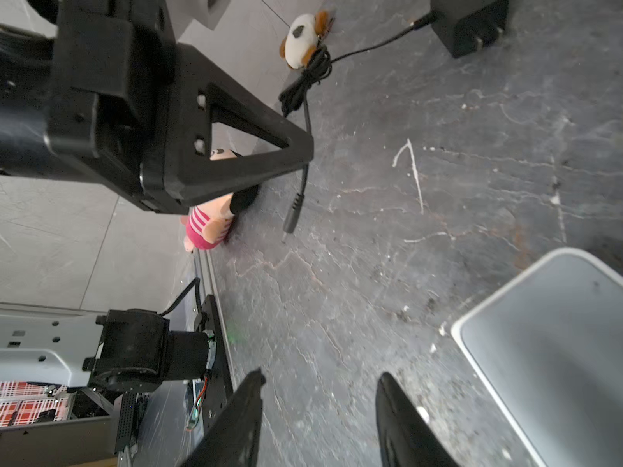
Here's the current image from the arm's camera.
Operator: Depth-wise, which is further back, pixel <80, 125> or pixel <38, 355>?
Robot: Pixel <38, 355>.
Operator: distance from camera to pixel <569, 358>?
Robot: 10.7 centimetres.
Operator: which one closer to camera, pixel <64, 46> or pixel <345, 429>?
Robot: Pixel <64, 46>.
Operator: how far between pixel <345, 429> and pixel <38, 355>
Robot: 31.6 centimetres.
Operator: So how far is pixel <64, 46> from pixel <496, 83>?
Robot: 23.2 centimetres.
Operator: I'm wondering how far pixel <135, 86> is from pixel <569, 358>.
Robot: 20.2 centimetres.
